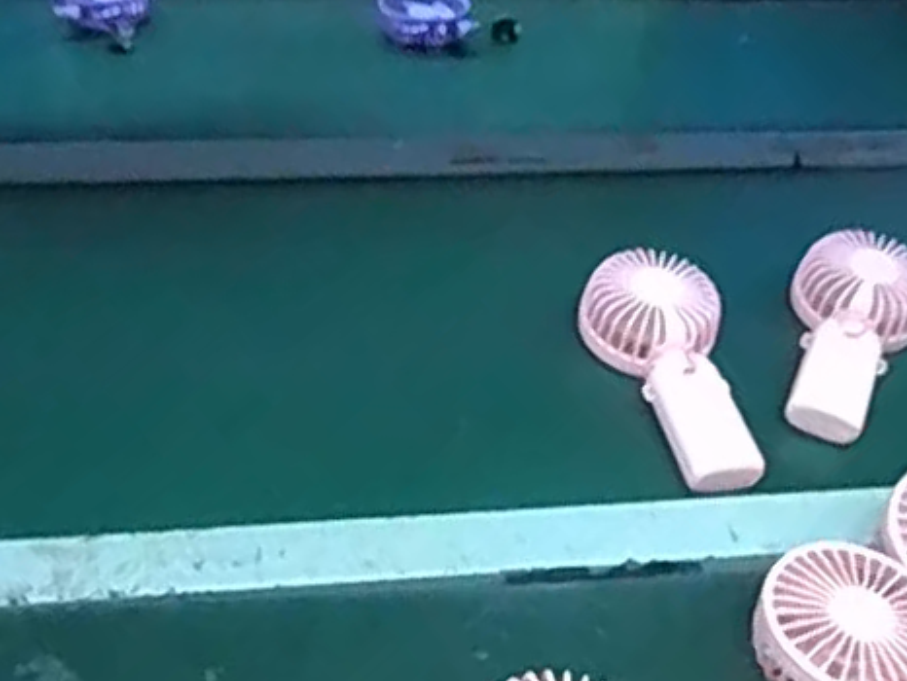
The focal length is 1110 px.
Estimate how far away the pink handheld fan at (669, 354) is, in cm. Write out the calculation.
Endpoints: (638, 247), (704, 495)
Actual size: about 15.8 cm
Apparent size = sqrt((704 - 638)^2 + (495 - 247)^2) = 257 px
Distance = focal length * actual size / apparent size = 1110 * 15.8 / 257 = 68.2 cm
